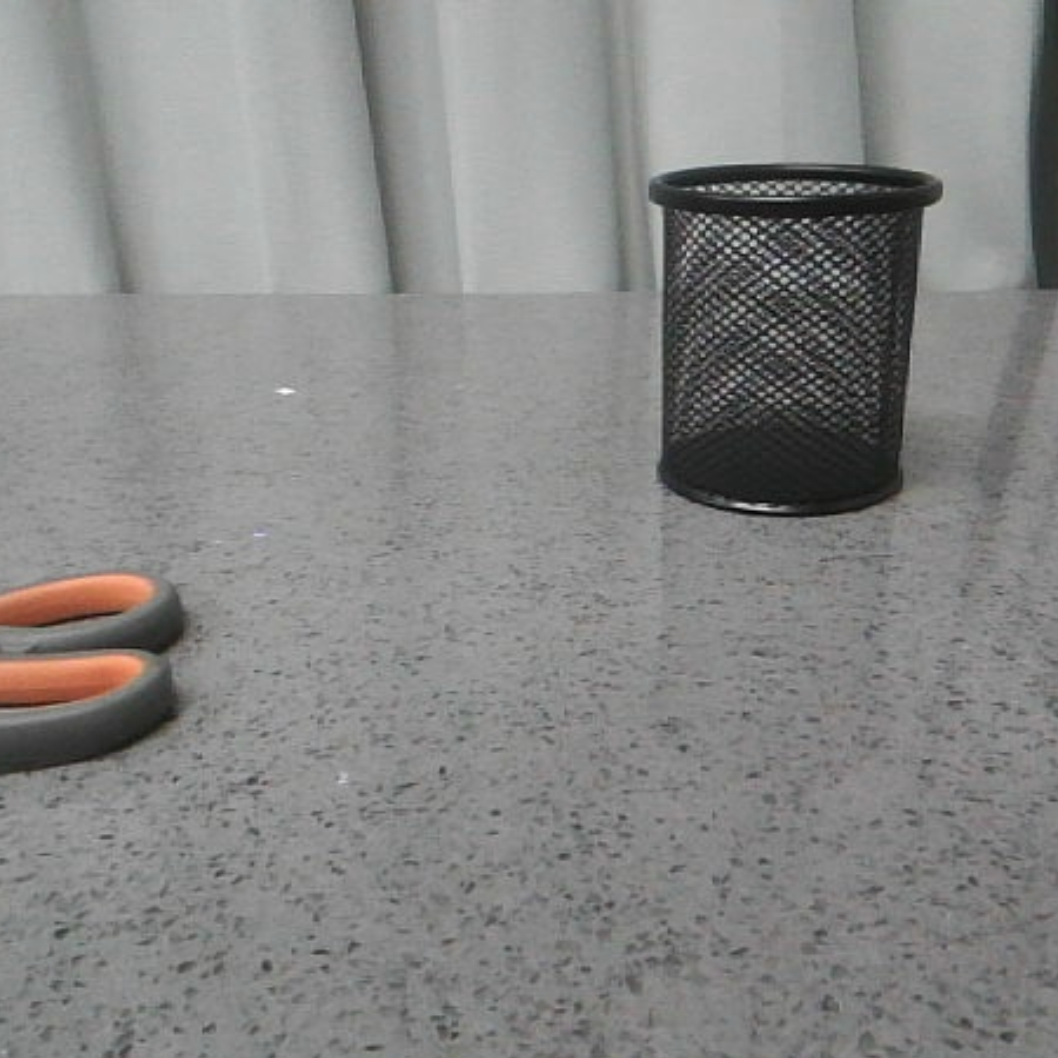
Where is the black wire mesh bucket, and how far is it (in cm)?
(784, 316), 33.4 cm
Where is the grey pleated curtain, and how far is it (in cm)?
(10, 149), 64.1 cm
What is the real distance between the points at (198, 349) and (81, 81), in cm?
16.2
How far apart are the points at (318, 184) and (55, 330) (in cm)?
18.5
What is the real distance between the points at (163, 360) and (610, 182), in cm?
30.1
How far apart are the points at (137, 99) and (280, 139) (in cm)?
11.3
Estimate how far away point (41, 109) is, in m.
0.635
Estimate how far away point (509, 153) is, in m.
0.644
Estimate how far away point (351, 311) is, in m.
0.680
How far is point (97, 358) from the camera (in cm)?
69.1
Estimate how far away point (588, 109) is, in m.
0.650
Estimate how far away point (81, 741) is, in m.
0.237
